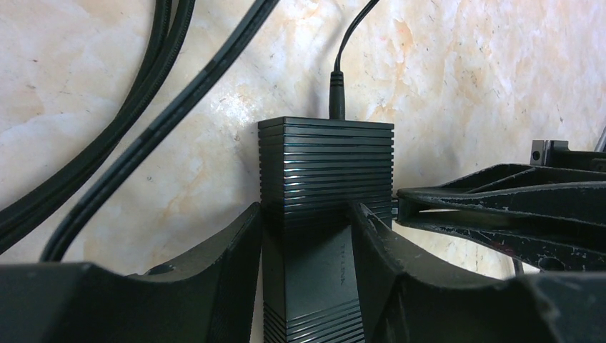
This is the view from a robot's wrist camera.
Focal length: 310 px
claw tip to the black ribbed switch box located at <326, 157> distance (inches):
1.1
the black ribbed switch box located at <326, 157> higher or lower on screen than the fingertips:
higher
